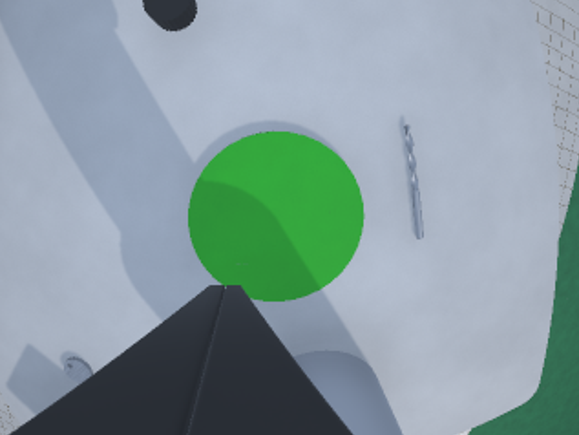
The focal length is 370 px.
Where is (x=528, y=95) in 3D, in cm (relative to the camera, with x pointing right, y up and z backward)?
(14.8, 6.9, -18.6)

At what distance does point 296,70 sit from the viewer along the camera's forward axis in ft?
0.565

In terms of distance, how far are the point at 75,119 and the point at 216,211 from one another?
9.0cm

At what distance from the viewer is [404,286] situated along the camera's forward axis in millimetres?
208

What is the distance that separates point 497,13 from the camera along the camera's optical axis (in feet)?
0.565

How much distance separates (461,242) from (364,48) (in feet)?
0.402

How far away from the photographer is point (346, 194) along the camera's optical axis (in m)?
0.186

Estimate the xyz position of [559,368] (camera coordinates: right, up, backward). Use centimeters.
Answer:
(144.8, -83.5, -152.5)

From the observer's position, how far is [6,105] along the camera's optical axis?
15.9 centimetres

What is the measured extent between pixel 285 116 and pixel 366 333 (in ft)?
0.438

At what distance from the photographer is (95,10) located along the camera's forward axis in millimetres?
153

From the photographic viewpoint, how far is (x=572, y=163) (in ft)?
0.662

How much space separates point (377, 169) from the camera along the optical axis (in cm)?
18.9
